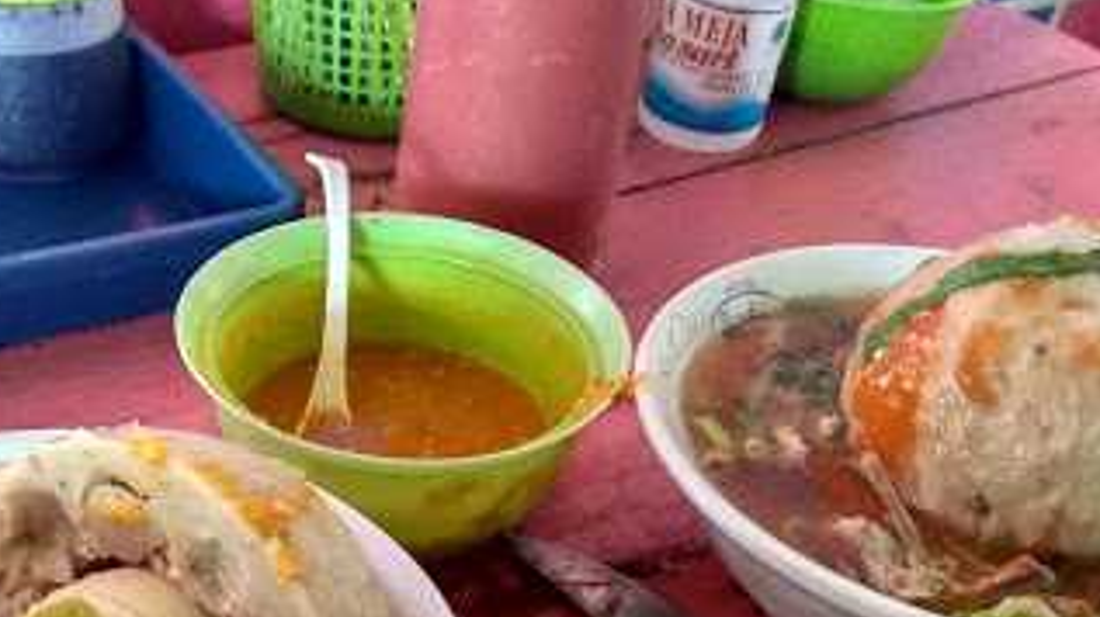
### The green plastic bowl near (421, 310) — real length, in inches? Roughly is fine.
about 4in

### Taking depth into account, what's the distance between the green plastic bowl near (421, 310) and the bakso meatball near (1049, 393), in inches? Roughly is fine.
about 7in

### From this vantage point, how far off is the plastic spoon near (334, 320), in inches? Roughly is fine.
about 23in

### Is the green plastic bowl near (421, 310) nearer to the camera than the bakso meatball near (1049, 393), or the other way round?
the bakso meatball

